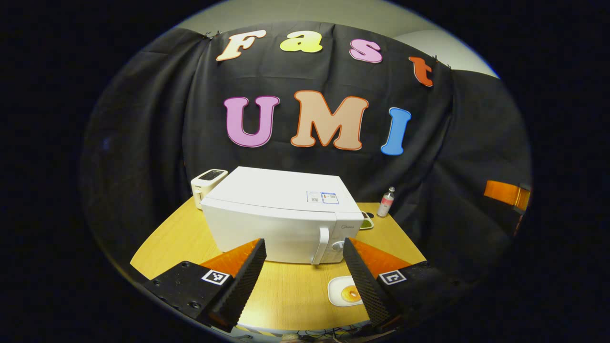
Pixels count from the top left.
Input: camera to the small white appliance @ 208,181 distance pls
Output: 567 millimetres.
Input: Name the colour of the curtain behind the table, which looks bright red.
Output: It's black, not red
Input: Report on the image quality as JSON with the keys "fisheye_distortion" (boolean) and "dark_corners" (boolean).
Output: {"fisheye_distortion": true, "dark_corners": true}
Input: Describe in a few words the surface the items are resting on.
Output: A light wooden tabletop
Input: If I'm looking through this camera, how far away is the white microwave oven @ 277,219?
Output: 314 millimetres.
